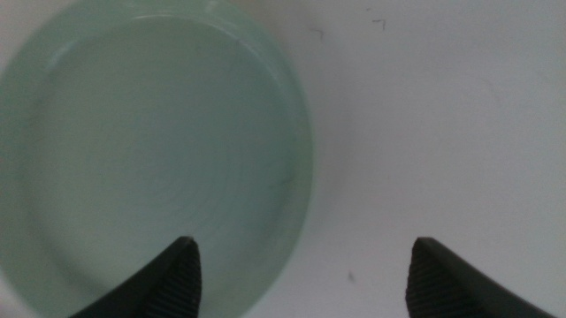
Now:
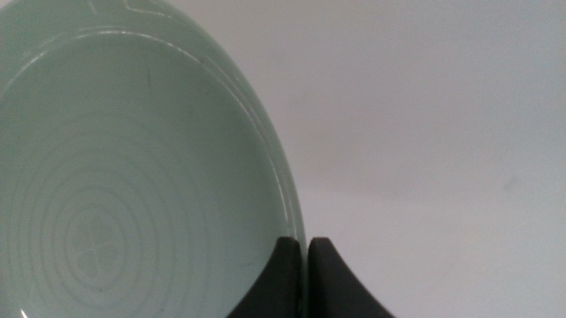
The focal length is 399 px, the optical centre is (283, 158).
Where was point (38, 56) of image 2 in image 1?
out of view
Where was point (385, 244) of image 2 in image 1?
out of view
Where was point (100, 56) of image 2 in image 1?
out of view
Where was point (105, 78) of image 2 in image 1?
out of view
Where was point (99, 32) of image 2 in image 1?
out of view
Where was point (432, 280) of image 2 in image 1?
out of view
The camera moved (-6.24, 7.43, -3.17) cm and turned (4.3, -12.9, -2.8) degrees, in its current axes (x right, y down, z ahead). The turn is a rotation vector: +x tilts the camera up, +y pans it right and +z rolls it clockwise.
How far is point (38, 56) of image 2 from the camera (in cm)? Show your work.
Same point in image 1: out of view, so can't triangulate
Depth ≈ 15.9 cm
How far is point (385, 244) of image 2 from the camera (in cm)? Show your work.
Same point in image 1: out of view, so can't triangulate
Depth ≈ 24.3 cm
